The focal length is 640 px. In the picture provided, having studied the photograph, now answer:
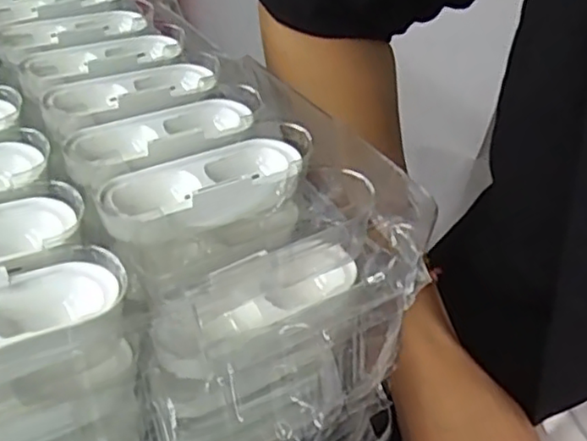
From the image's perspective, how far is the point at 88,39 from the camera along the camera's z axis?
0.876 ft

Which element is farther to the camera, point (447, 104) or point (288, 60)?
point (447, 104)

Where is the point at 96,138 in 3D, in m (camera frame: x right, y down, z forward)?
(-0.067, -0.028, 0.212)

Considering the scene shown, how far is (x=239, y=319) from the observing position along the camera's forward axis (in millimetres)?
188

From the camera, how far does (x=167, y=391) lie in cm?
17.2

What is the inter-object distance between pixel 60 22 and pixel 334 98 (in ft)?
0.451

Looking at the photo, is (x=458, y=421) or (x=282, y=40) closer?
(x=458, y=421)

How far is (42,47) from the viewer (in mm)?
258

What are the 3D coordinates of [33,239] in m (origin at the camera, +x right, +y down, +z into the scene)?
(-0.073, 0.005, 0.174)

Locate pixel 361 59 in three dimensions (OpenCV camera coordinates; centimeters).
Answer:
(3.3, -8.2, 33.8)

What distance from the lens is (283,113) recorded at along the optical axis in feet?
0.702

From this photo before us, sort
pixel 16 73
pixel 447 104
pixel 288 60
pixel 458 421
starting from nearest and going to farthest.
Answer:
1. pixel 16 73
2. pixel 458 421
3. pixel 288 60
4. pixel 447 104

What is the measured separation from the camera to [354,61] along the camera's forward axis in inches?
13.24

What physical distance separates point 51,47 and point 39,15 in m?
0.034

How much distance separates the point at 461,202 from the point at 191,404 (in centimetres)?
66.3

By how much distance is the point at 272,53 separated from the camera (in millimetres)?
363

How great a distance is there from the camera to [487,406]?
11.50 inches

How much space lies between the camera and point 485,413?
0.290 m

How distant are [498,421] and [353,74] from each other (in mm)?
180

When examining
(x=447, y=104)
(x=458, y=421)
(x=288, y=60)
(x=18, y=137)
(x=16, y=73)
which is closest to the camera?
(x=18, y=137)

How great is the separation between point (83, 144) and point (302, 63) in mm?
163

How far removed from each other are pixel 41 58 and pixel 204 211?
0.114 metres

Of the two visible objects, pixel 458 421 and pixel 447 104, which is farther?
pixel 447 104
